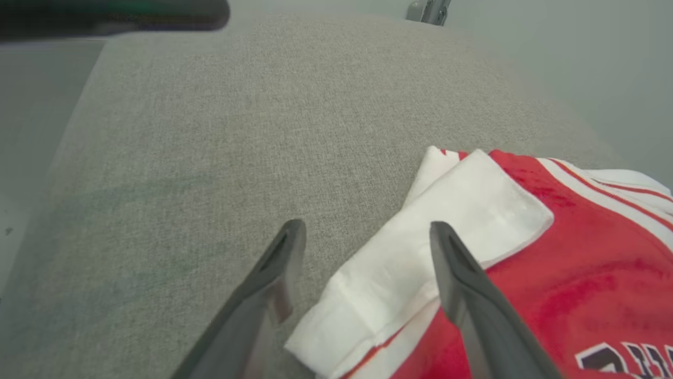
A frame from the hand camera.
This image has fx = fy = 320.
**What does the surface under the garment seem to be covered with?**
It seems to be covered with a grey woven fabric.

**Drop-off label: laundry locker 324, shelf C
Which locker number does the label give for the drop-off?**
Locker 324

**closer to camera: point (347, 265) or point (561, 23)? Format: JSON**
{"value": "point (347, 265)"}

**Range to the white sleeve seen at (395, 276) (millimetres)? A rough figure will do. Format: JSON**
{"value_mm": 127}

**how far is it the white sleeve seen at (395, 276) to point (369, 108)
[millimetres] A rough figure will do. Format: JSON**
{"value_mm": 152}

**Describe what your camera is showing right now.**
A red and white garment with dark lettering partly in view lies on a grey fabric-like surface, with two dark gripper fingers reaching toward its white part and a dark blurry object at the upper left.

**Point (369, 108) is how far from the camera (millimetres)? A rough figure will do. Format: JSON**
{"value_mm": 244}

